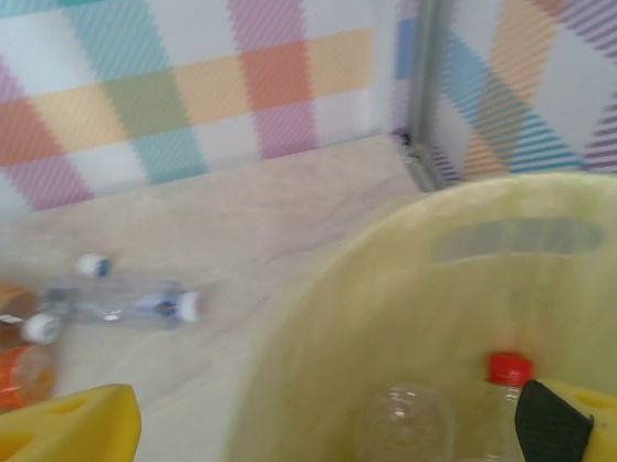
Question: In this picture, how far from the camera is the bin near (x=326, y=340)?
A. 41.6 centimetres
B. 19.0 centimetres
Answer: B

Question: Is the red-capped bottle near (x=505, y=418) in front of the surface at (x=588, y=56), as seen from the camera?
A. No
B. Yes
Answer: B

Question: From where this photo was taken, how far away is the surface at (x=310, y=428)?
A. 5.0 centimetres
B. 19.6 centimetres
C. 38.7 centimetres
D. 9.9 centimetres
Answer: B

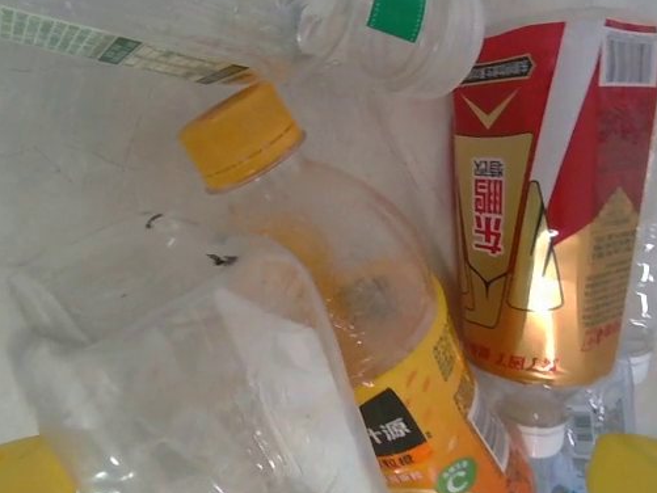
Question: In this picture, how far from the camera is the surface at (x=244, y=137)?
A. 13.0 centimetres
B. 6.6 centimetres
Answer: A

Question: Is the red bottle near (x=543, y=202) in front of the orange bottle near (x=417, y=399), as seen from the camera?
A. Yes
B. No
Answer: B

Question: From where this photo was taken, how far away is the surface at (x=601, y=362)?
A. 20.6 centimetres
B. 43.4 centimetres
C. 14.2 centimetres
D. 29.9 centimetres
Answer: A

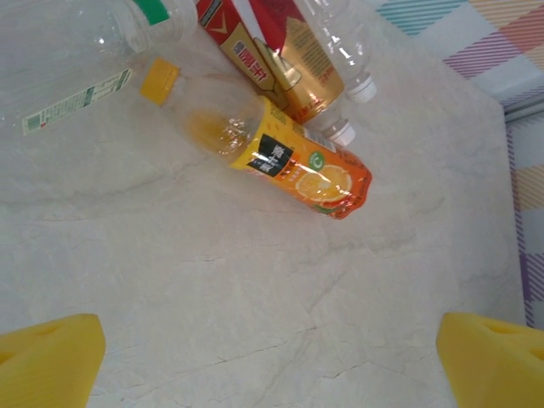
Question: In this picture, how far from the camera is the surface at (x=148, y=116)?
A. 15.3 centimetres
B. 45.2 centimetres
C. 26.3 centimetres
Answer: C

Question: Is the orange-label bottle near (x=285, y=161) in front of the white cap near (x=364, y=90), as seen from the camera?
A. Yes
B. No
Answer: A

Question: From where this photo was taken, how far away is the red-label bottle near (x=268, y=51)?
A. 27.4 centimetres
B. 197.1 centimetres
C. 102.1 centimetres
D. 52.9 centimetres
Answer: A

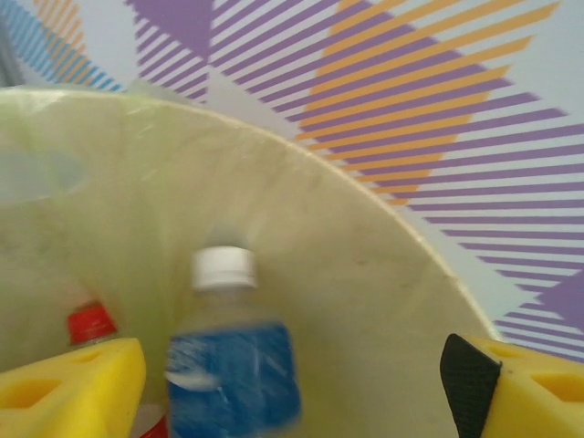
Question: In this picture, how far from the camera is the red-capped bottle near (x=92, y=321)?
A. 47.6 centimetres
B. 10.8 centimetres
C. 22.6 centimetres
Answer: C

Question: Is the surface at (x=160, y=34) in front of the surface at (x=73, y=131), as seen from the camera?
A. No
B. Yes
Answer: A

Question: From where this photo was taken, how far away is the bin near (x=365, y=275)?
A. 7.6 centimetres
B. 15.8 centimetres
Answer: B

